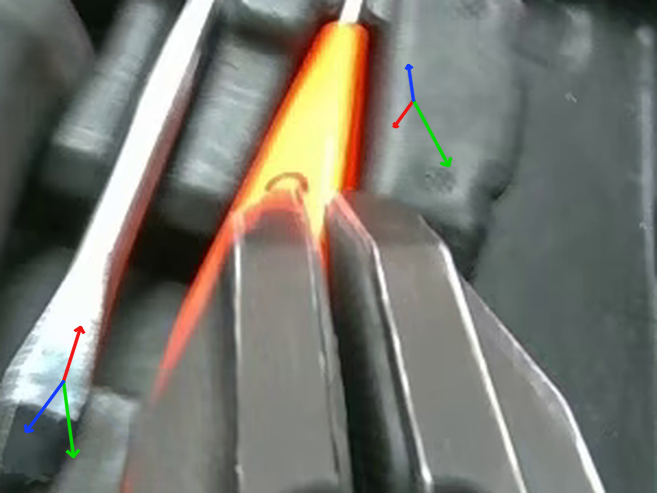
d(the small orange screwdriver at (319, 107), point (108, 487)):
5.3cm
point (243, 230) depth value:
8.5cm
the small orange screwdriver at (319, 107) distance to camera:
11.1cm
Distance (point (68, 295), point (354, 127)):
4.3cm
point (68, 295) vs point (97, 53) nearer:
Point (68, 295)
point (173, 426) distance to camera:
6.2cm
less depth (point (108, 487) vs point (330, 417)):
Point (330, 417)
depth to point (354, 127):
11.3cm
